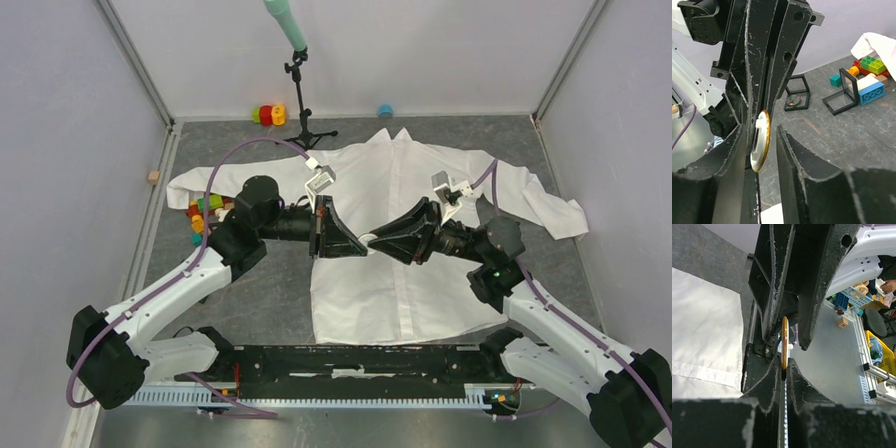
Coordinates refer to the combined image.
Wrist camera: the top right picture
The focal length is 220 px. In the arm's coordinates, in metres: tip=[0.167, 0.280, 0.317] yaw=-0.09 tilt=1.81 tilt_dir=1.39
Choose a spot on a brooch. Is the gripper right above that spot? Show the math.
Brooch: at (760, 141)
Going straight down, the gripper lands at: (761, 129)
Offset right in the picture: about -0.005 m
Offset up in the picture: about -0.002 m
Picture right, in the arm's axes = (cos(yaw), sin(yaw)) = (cos(-0.09), sin(-0.09)) = (0.996, -0.090)
Picture up, in the arm's axes = (-sin(yaw), cos(yaw)) = (0.090, 0.996)
Move = offset right * picture right + offset up * picture up = -0.005 * (0.996, -0.090) + (-0.002) * (0.090, 0.996) = (-0.005, -0.002) m
Goal = tip + move = (0.167, 0.280) + (-0.005, -0.002) = (0.162, 0.278) m
Distance to move = sqrt((-0.005)^2 + (-0.002)^2) = 0.005 m
Lined up (within 0.02 m)? 0.005 < 0.02, so yes
